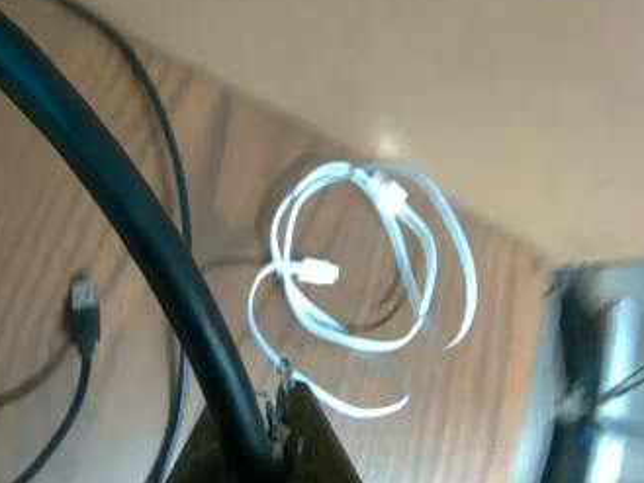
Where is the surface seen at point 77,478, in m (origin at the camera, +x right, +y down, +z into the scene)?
(-0.116, 0.112, 0.293)

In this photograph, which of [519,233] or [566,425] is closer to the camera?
[519,233]

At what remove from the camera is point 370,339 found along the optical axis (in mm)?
389

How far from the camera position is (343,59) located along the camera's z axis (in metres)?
0.305

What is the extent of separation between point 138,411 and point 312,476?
0.872ft

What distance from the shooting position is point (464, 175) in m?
0.387

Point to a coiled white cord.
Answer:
[363,284]

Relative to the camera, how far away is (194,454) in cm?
7.0

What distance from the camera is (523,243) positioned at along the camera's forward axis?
46.1 cm

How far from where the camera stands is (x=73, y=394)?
0.296 metres

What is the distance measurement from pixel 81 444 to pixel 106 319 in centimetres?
6.0

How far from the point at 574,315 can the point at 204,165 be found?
1333 mm

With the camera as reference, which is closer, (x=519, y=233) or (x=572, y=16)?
(x=572, y=16)

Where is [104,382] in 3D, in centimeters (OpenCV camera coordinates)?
(-10.7, 6.9, 30.4)

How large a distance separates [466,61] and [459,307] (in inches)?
7.54

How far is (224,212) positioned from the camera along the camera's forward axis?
348mm

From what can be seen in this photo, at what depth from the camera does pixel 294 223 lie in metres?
0.370
